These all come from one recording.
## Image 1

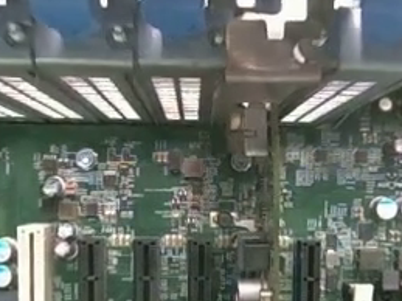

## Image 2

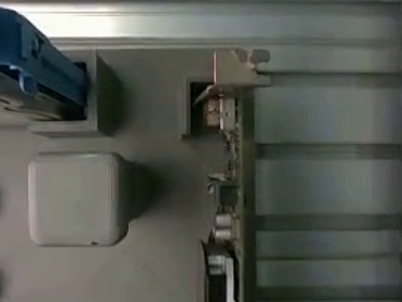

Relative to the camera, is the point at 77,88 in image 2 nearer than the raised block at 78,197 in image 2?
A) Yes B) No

B)

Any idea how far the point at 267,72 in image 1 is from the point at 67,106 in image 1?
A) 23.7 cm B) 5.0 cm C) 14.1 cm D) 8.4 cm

D)

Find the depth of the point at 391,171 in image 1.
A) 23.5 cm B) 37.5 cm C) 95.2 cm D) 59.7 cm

A)

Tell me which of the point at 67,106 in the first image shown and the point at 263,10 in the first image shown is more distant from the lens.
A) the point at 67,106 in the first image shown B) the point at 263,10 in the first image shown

A)

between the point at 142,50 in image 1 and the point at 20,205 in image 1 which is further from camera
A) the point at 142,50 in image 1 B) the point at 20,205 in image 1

B)

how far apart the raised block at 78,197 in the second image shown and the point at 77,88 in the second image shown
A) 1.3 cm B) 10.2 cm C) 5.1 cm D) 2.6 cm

B)

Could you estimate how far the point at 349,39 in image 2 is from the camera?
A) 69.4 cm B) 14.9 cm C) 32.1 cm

C)

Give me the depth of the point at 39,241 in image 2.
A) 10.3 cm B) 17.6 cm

B)

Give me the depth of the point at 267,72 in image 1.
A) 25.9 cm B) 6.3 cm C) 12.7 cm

C)

